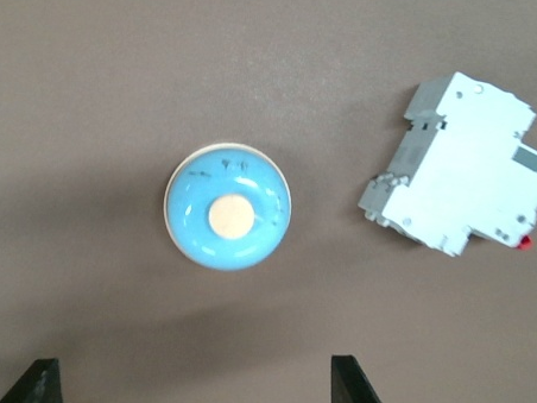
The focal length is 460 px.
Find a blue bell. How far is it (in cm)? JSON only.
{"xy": [228, 208], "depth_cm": 20.0}
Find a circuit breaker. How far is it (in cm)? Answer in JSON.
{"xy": [461, 181], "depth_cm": 21.0}
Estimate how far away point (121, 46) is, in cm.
22.9
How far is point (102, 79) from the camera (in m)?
0.231
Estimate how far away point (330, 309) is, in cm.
25.0
